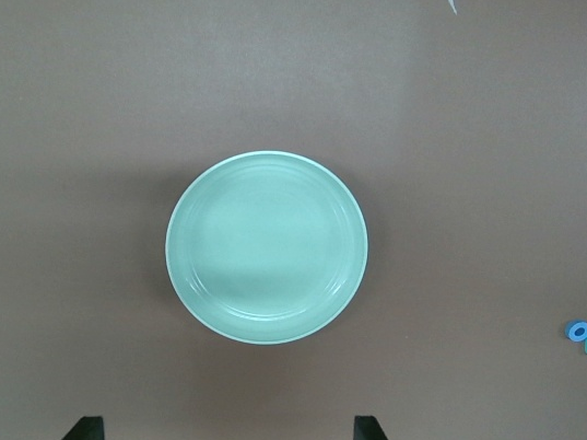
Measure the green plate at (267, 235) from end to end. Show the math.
Physical size: about 19.7 cm
Endpoints: (166, 247), (367, 247)
Size in the image = 367 - 166 = 201 px
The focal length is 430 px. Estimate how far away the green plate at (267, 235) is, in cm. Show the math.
Depth = focal length * physical size / size in the image = 430 * 19.7 / 201 = 42.1 cm
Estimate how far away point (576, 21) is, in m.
0.38
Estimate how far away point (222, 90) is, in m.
0.39
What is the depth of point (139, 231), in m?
0.43
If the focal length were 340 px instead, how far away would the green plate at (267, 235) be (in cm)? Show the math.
Depth = focal length * physical size / size in the image = 340 * 19.7 / 201 = 33.3 cm
